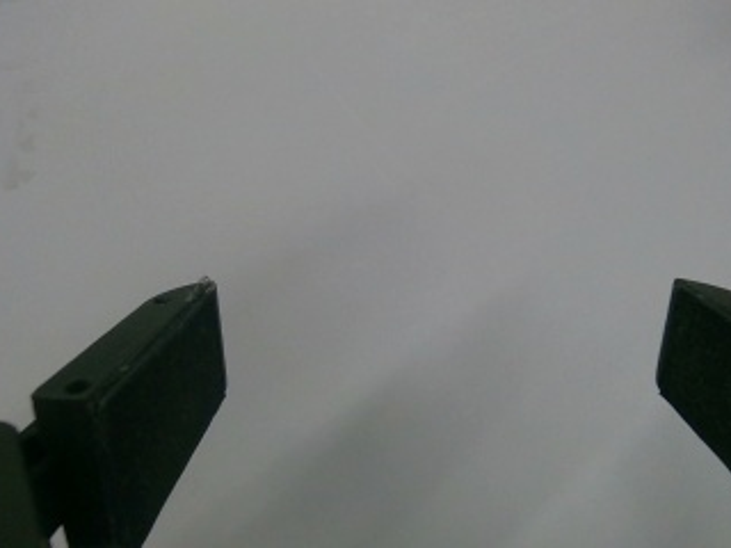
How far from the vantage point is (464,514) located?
125 mm

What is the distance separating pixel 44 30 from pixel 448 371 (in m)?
0.293

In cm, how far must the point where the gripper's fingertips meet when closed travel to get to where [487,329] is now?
5.2

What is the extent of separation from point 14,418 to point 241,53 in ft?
0.640

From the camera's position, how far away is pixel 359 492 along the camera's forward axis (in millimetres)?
130

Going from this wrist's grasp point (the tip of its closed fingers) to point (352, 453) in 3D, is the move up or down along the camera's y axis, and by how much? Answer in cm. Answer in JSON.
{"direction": "down", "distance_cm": 4.3}

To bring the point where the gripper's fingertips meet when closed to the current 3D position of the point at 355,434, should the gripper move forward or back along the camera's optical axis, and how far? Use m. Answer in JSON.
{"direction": "forward", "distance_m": 0.027}

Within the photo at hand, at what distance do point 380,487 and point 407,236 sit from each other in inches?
3.41

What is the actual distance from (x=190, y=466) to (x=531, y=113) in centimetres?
19.2

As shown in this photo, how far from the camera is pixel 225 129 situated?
0.727 ft

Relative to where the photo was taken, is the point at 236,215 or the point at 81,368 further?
the point at 236,215

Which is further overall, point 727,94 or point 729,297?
point 727,94

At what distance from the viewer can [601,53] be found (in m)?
0.243

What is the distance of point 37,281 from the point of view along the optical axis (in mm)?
177

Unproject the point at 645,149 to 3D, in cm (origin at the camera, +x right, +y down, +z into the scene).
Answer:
(11.7, -5.2, 20.1)

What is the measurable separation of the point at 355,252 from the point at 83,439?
12.4 cm

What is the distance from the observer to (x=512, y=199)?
188 millimetres

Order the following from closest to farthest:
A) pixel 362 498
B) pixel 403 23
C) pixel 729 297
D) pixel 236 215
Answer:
pixel 729 297, pixel 362 498, pixel 236 215, pixel 403 23

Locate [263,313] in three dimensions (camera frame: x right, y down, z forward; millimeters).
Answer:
(-33, 13, 164)

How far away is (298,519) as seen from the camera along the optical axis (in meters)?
0.127

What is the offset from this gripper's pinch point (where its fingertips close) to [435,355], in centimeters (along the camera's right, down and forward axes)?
(0.7, 1.9, 4.0)

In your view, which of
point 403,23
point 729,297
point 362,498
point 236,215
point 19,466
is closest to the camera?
point 19,466

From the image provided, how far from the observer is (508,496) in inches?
5.01

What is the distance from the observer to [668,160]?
19.6 centimetres

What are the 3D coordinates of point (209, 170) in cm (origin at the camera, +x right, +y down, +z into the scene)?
(-6.5, -4.3, 20.7)

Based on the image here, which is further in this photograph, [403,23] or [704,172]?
[403,23]

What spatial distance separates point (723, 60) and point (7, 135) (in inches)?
13.31
